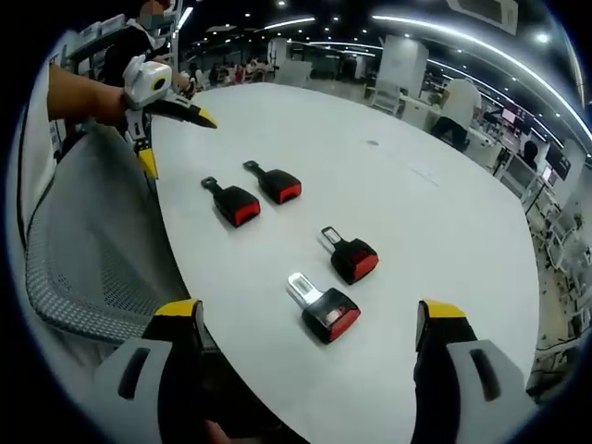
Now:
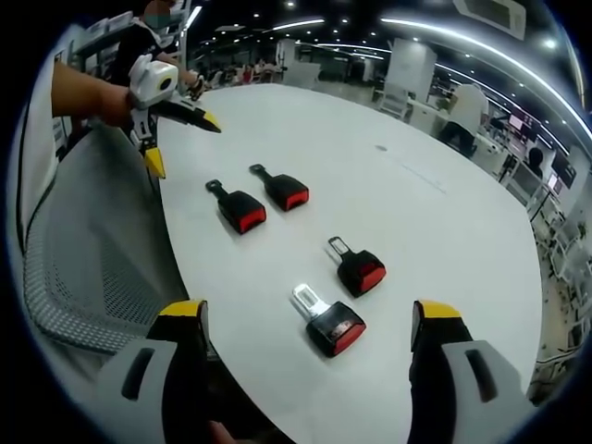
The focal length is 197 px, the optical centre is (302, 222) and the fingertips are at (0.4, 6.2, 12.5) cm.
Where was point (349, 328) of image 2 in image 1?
[343, 314]
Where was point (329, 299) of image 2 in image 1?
[323, 286]
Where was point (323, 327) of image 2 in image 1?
[318, 314]
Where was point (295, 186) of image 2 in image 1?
[288, 180]
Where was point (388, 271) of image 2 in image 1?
[380, 259]
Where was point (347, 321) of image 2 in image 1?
[341, 307]
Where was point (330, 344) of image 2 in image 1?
[326, 330]
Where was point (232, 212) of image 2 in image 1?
[227, 206]
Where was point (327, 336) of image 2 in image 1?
[322, 321]
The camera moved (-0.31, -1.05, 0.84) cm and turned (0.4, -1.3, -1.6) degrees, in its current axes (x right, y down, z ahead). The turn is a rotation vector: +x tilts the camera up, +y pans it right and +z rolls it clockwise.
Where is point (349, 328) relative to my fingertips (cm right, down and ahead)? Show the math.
Match in image 1: (343, 314)
Lens distortion: too large to triangulate
Depth by eye ≈ 17.8 cm
Right of the camera ≈ 4.9 cm
Down from the camera ≈ 11.0 cm
Offset = (right, down, depth) − fingertips = (4.9, 11.0, 17.8) − (0.4, 6.2, 12.5) = (4.5, 4.8, 5.3) cm
Between the fingers? no
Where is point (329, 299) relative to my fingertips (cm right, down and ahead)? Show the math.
Match in image 1: (323, 286)
Lens distortion: too large to triangulate
Depth by eye ≈ 22.9 cm
Right of the camera ≈ 3.4 cm
Down from the camera ≈ 9.5 cm
Offset = (right, down, depth) − fingertips = (3.4, 9.5, 22.9) − (0.4, 6.2, 12.5) = (3.0, 3.3, 10.4) cm
Between the fingers? no
